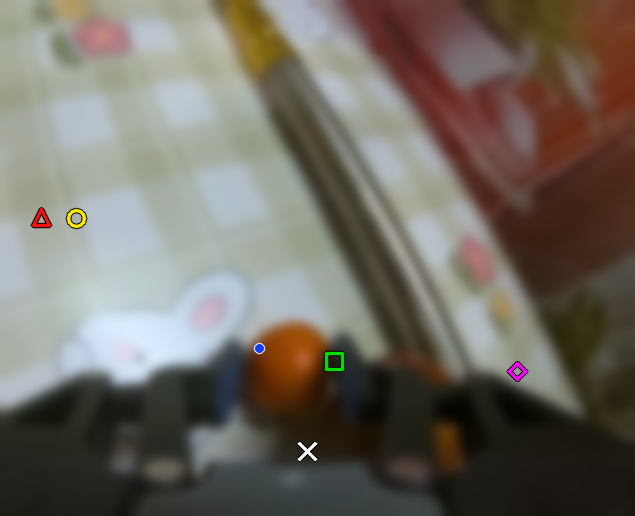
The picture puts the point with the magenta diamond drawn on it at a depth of 27 centimetres.
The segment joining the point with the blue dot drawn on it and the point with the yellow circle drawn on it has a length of 10 centimetres.
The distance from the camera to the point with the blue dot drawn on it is 15 centimetres.
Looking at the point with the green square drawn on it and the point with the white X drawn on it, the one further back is the point with the white X drawn on it.
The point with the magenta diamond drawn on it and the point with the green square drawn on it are 20 centimetres apart.
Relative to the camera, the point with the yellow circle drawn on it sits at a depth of 16 centimetres.
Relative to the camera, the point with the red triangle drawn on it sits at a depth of 15 centimetres.
